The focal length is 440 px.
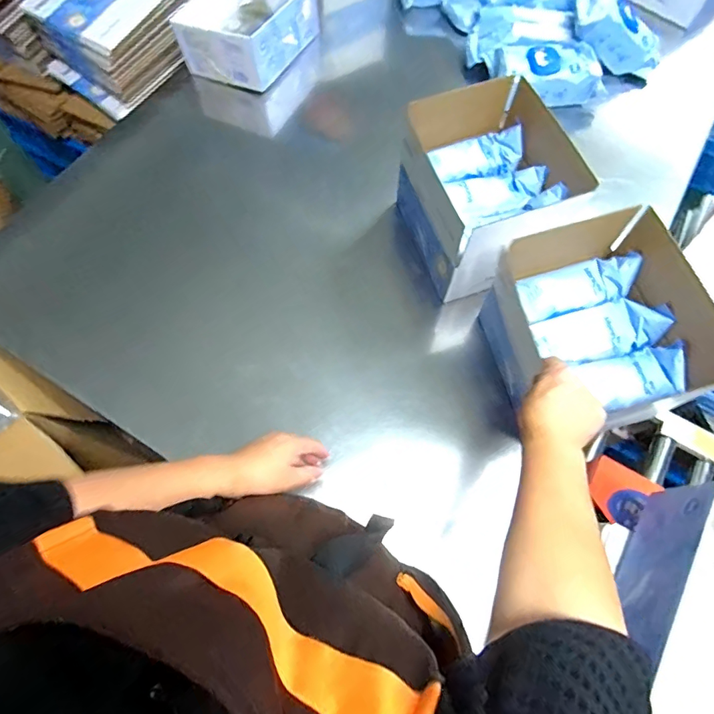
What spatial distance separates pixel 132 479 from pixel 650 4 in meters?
1.51

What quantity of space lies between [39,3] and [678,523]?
156.3cm

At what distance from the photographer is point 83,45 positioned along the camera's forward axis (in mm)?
947

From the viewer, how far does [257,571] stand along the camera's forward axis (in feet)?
0.81

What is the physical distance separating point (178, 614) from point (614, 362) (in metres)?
0.62

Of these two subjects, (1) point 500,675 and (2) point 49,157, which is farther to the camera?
(2) point 49,157

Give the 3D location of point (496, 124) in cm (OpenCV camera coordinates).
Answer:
(24.8, -41.4, 78.4)

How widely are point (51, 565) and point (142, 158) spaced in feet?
4.04

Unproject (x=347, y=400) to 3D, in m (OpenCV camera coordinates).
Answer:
(-0.015, 0.070, 0.718)

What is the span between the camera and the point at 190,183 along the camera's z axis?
3.418 ft

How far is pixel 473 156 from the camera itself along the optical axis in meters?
0.76

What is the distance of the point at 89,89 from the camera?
105.8 centimetres

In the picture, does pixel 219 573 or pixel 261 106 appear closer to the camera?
pixel 219 573

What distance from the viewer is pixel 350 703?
8.30 inches

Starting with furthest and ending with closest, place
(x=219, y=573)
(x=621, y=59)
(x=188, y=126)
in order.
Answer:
(x=188, y=126) > (x=621, y=59) > (x=219, y=573)

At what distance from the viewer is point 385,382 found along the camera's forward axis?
740 millimetres

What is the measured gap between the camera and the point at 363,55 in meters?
1.46

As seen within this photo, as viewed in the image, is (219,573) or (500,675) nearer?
(219,573)

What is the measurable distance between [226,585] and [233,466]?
272mm

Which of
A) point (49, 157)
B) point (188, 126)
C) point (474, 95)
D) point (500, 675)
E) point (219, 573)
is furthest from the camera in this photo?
point (49, 157)

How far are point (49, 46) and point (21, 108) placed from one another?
22.9 centimetres

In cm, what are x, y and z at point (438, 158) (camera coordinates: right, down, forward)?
(14.0, -34.2, 76.0)

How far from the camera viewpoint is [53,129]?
120.3 cm
